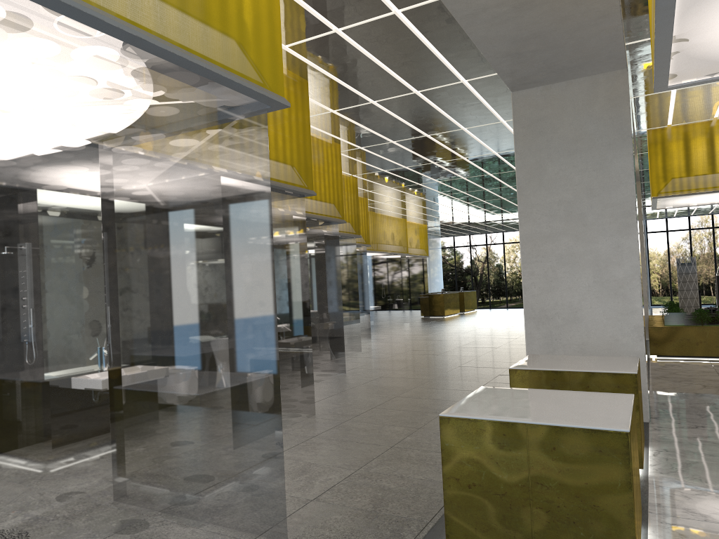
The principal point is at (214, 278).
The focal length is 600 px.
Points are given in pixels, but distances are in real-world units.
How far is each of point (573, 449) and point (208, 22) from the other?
411 centimetres

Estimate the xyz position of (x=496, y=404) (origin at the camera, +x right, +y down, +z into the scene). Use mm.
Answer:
(2431, 1087, 5171)

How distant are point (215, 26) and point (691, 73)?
189 inches

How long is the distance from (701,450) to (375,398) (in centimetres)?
518

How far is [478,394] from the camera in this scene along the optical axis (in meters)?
5.69

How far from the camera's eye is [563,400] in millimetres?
5226

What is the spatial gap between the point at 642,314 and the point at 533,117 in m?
3.51

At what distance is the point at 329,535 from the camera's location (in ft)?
17.7

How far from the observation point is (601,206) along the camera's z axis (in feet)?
30.6

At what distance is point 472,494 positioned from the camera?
4744 mm

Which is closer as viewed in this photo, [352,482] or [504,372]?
[352,482]

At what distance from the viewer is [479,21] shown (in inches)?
285

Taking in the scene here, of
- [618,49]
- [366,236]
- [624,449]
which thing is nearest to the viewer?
[624,449]

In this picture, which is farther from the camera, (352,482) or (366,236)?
(366,236)

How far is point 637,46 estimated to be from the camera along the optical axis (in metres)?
9.68

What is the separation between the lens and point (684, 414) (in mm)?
9387

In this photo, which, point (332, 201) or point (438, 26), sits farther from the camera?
point (332, 201)

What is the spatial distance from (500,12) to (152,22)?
16.6 ft

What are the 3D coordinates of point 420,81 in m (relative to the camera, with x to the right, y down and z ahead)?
(3.77, -3.59, 10.92)

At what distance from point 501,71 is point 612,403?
587 centimetres

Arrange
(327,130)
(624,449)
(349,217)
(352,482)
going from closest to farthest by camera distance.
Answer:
(624,449) → (352,482) → (327,130) → (349,217)

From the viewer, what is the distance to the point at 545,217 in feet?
32.1

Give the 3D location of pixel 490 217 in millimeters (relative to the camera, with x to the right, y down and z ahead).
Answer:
(16284, -3574, 35257)
